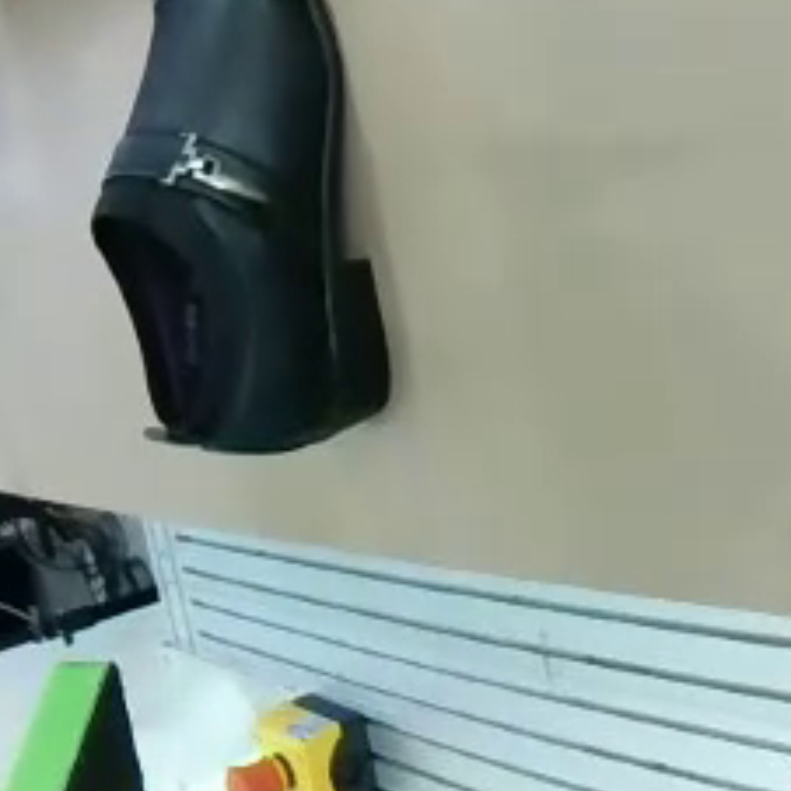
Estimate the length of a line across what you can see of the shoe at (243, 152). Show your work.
Physical span ≈ 10.1 cm
Edges: (108, 175), (339, 137)
Apparent span = √((339 − 108)² + (175 − 137)²) = 234 px
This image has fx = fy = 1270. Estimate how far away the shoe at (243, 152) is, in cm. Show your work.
Depth = focal length × physical span / apparent span = 1270 × 10.1 / 234 = 54.8 cm
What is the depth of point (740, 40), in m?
0.387
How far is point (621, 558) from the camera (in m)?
0.475
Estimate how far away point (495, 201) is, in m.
0.488
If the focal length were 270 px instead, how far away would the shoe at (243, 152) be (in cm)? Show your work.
Depth = focal length × physical span / apparent span = 270 × 10.1 / 234 = 11.7 cm
